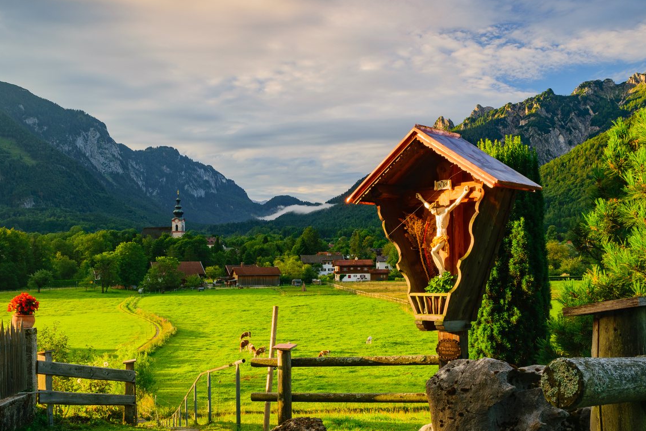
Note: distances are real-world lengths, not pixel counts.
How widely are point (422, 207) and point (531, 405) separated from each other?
11.7 ft

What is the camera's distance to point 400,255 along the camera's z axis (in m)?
6.92

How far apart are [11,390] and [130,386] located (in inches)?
133

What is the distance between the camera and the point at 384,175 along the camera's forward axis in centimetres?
669

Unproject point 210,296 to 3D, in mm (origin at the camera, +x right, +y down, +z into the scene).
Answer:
(-14849, 10739, 63880)

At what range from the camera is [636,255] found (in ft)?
17.3

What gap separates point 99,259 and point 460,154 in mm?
78722

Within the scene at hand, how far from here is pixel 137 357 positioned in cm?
2386

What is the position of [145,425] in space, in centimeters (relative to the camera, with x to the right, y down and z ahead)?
(-450, 533, 1208)

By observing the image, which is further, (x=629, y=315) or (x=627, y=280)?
(x=627, y=280)

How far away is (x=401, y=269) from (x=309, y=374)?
19.6 m

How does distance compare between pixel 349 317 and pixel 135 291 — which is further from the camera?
pixel 135 291

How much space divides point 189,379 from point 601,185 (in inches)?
850

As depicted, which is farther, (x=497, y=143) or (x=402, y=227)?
(x=497, y=143)

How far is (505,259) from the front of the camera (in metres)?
10.2

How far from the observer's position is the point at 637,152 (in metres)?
5.76

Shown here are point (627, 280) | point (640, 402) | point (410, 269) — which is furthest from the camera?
point (410, 269)

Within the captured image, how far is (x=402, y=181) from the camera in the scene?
6.89 metres

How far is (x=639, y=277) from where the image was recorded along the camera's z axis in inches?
205

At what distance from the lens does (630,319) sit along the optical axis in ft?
9.33

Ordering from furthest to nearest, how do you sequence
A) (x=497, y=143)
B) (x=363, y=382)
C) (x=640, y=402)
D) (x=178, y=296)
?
(x=178, y=296) → (x=363, y=382) → (x=497, y=143) → (x=640, y=402)

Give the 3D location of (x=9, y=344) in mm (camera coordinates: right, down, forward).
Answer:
(-5608, 2321, 8550)

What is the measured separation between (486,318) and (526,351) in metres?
0.99
